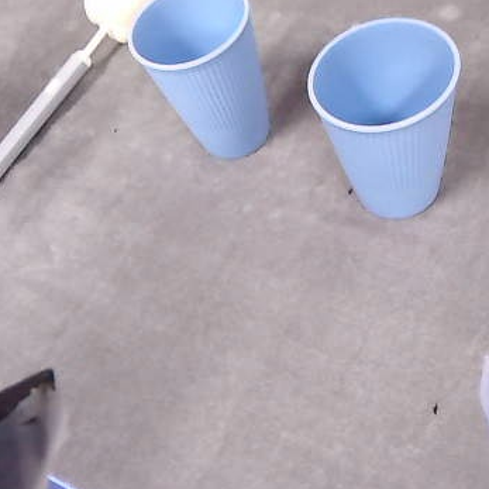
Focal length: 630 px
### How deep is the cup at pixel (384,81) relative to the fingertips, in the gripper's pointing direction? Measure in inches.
Roughly 11.6 inches.

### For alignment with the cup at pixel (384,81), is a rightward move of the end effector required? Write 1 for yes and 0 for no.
1

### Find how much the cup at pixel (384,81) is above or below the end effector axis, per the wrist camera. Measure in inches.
Shift 1.4 inches up to line up.

